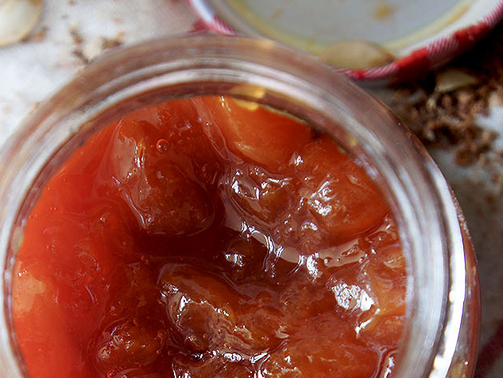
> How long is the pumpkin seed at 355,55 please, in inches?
0.6 inches
